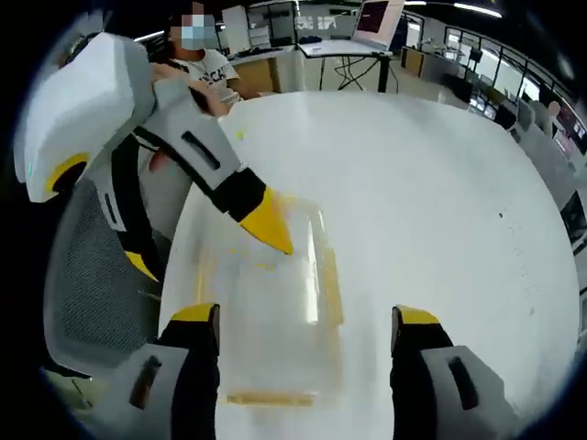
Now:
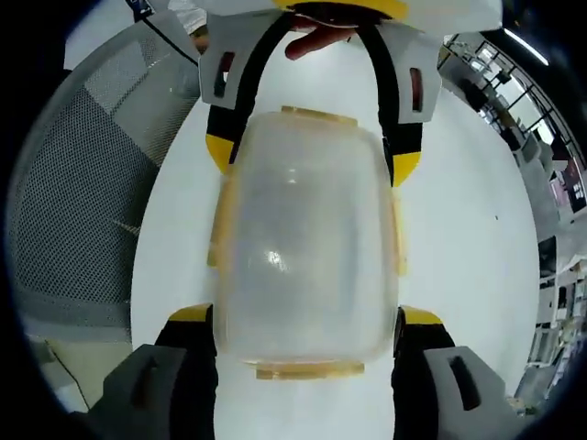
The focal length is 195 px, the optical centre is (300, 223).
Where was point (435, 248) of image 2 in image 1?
[420, 280]
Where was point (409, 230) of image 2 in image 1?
[385, 271]
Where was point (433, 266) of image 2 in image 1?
[420, 298]
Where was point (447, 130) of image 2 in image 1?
[424, 146]
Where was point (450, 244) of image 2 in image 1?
[441, 269]
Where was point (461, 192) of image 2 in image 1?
[449, 207]
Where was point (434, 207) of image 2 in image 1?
[414, 238]
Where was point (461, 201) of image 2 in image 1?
[450, 217]
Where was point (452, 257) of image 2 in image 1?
[446, 281]
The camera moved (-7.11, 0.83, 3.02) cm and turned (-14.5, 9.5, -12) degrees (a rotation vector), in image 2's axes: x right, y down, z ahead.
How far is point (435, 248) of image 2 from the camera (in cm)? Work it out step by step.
Same point in image 1: (420, 280)
Lens distortion: too large to triangulate
Depth by eye ≈ 20.3 cm
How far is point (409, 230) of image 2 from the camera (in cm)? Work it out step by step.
Same point in image 1: (385, 271)
Lens distortion: too large to triangulate
Depth by eye ≈ 20.2 cm
